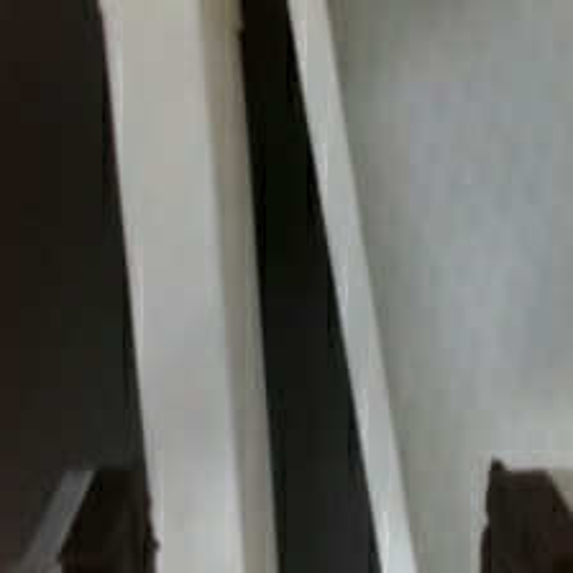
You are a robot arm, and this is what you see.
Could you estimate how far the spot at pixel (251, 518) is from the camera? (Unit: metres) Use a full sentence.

The spot at pixel (251, 518) lies at roughly 0.097 m from the camera.

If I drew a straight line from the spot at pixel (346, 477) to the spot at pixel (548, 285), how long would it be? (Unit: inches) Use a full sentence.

The spot at pixel (548, 285) lies at a distance from the spot at pixel (346, 477) of about 2.3 in.

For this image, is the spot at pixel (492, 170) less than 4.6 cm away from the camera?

Nope

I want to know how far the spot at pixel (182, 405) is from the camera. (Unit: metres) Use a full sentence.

In camera coordinates, the spot at pixel (182, 405) has a depth of 0.087 m.

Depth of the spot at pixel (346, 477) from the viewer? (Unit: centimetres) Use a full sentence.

Along the camera's viewing axis, the spot at pixel (346, 477) is 11.4 cm out.

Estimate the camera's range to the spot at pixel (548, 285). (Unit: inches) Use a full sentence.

The spot at pixel (548, 285) has a depth from the camera of 4.0 in.

